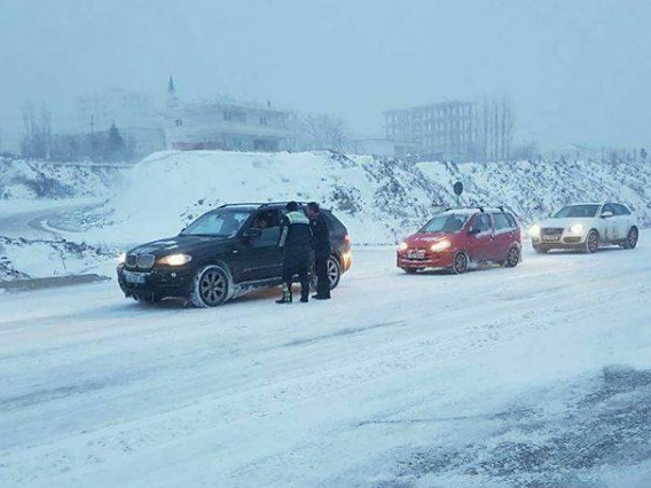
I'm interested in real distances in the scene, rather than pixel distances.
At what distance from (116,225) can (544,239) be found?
23205 millimetres

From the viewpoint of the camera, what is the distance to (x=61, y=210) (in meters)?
49.7

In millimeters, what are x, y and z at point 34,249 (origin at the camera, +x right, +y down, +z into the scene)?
(-8783, 164, 22459)

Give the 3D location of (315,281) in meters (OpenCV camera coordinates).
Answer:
(-0.19, 0.74, 14.72)

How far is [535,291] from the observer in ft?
45.5

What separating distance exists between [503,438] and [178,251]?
800 cm

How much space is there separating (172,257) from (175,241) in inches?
31.0

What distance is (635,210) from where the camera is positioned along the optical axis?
183 ft

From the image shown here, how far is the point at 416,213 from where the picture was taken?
41454mm

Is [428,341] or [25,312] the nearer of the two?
[428,341]

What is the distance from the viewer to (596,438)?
5420 millimetres

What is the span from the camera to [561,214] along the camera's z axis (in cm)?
2483

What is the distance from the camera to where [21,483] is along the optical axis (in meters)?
4.79

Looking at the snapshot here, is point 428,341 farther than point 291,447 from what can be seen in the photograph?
Yes

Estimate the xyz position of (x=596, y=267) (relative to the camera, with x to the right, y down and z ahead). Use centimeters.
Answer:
(673, 59, 1841)

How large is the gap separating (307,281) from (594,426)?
7.71 meters

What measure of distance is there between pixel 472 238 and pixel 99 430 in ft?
44.4

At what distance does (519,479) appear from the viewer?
15.2 ft

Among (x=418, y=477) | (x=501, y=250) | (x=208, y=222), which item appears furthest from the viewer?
(x=501, y=250)

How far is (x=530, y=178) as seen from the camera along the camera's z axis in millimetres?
55945

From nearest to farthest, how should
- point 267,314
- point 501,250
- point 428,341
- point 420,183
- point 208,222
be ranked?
point 428,341
point 267,314
point 208,222
point 501,250
point 420,183

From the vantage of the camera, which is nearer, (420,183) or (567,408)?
(567,408)

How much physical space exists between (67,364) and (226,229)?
5477mm
